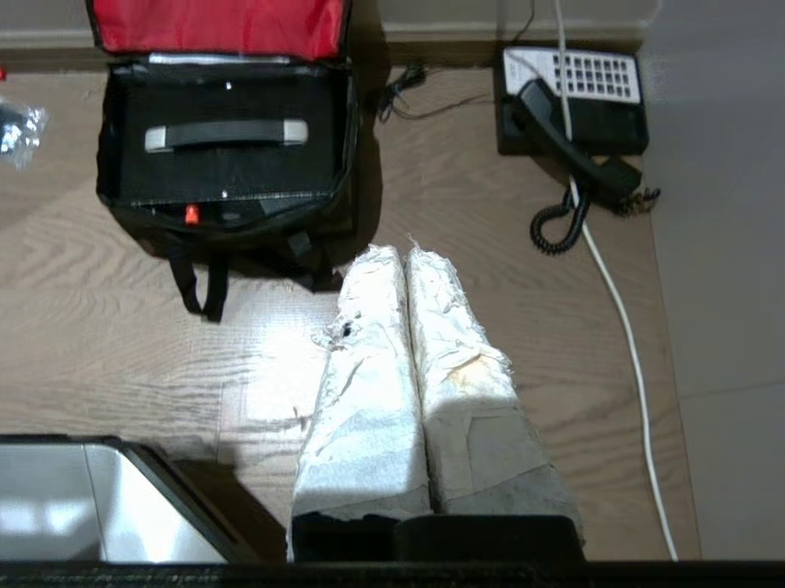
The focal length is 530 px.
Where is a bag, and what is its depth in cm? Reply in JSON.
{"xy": [229, 131], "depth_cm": 63.6}
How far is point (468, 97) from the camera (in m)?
0.831
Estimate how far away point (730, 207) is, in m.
0.597
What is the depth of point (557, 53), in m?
0.785
